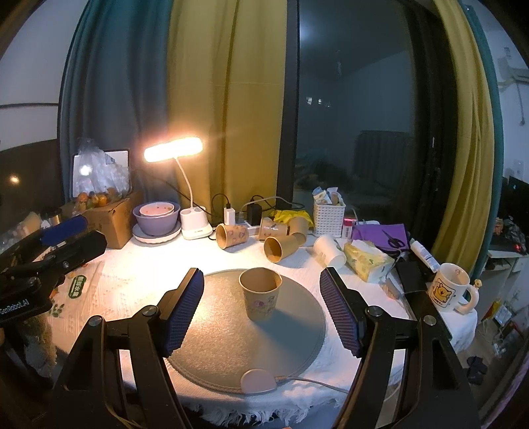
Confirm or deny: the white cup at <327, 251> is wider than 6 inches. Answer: Nope
